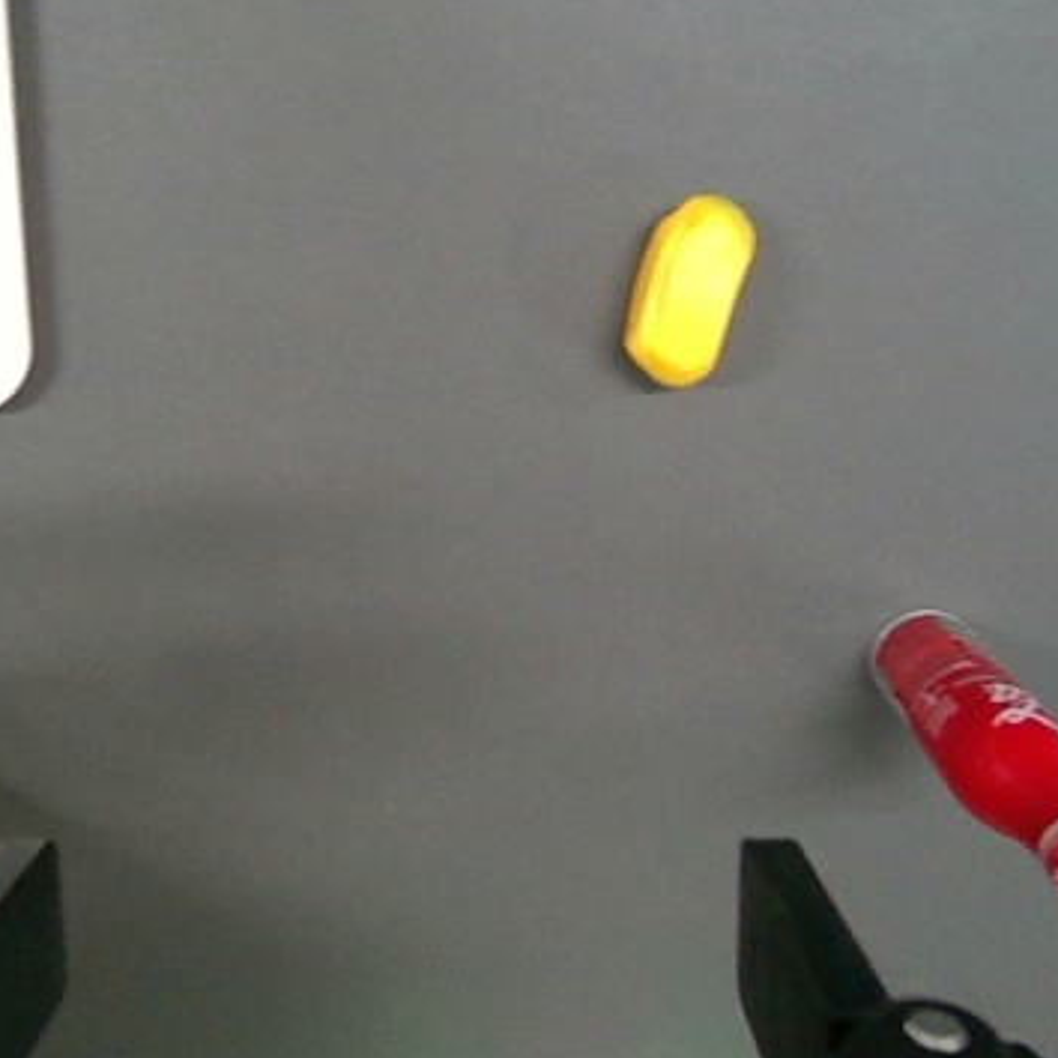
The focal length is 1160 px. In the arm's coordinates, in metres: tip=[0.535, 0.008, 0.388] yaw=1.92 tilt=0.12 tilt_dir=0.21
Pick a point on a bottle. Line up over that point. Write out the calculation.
Bottle: at (1005, 757)
Going straight down, the gripper lands at: (454, 374)
Error right in the image: about 0.213 m
Error up in the image: about -0.134 m
Image right, in the arm's axes = (cos(yaw), sin(yaw)) = (cos(1.92), sin(1.92)) = (-0.342, 0.940)
Image up, in the arm's axes = (-sin(yaw), cos(yaw)) = (-0.940, -0.342)
Move = error right * image right + error up * image up = 0.213 * (-0.342, 0.940) + (-0.134) * (-0.940, -0.342) = (0.053, 0.246) m
Target = tip + move = (0.535, 0.008) + (0.053, 0.246) = (0.588, 0.254) m
Distance to move = sqrt(0.053^2 + 0.246^2) = 0.252 m
Lined up before the move (within 0.02 m)? 0.252 >= 0.02, so no
